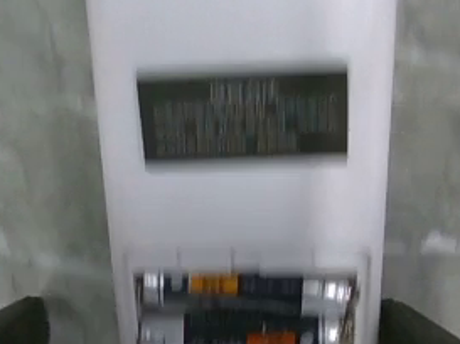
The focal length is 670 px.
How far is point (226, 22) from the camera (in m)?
0.11
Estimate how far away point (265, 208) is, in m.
0.12
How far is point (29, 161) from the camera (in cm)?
14.2
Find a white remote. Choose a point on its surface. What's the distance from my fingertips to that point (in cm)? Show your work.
Where the fingertips would meet: at (207, 318), depth ≈ 14.9 cm
White remote: at (238, 4), depth ≈ 11.1 cm
Ahead = object depth − fingertip depth = 11.1 − 14.9 = -3.8 cm
Right of the fingertips ≈ 0.7 cm
Down from the fingertips ≈ -5.7 cm
Straight-line distance = √(ahead² + right² + down²) = √((-3.8)² + 0.7² + (-5.7)²) = 6.9 cm
